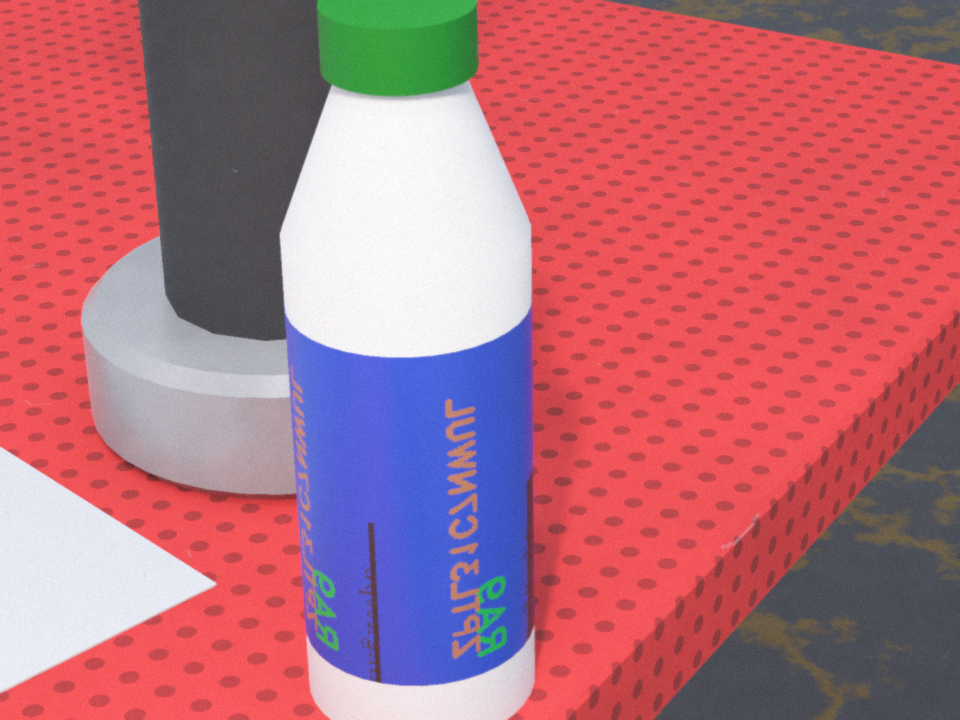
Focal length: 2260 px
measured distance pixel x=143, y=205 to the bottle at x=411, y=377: 0.309 metres
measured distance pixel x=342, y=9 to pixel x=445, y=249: 0.048 metres
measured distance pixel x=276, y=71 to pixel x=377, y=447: 0.125 metres
